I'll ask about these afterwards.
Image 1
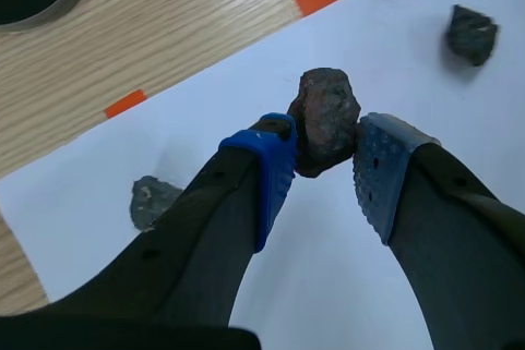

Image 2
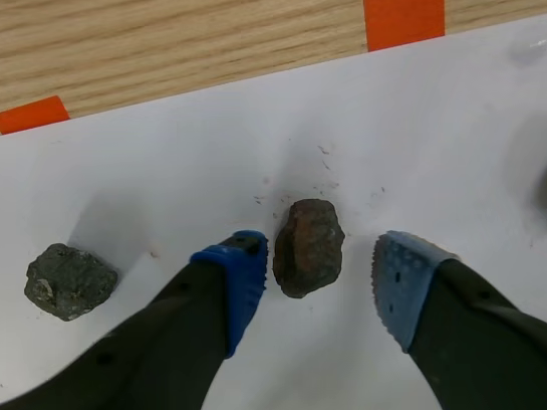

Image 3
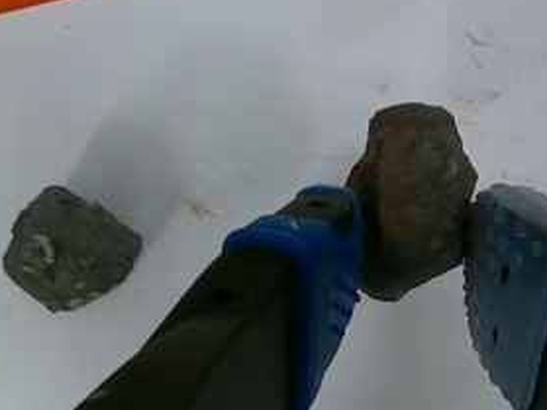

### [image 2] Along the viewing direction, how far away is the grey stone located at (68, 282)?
It's 4.3 in away.

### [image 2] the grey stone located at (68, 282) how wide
0.9 in, roughly.

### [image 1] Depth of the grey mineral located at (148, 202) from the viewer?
It's 6.9 in away.

